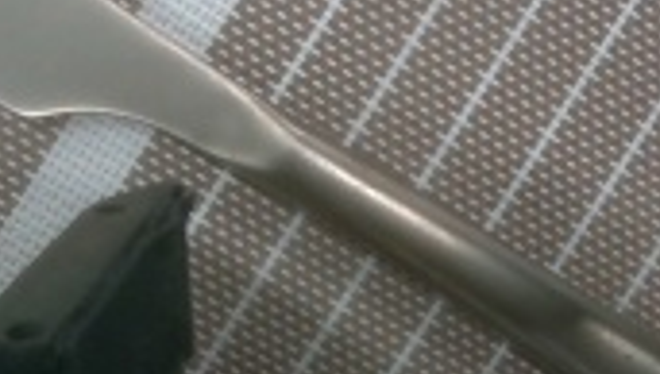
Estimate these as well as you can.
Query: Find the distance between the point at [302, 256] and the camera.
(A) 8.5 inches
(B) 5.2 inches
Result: B
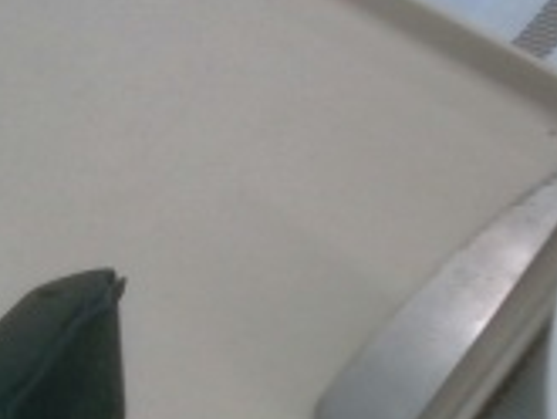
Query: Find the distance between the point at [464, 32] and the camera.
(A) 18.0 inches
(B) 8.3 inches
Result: B
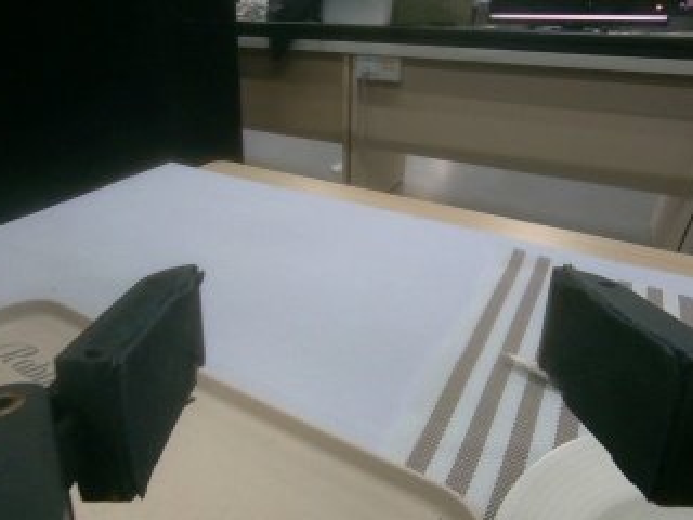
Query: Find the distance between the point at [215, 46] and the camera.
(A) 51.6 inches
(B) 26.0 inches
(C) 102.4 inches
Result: A
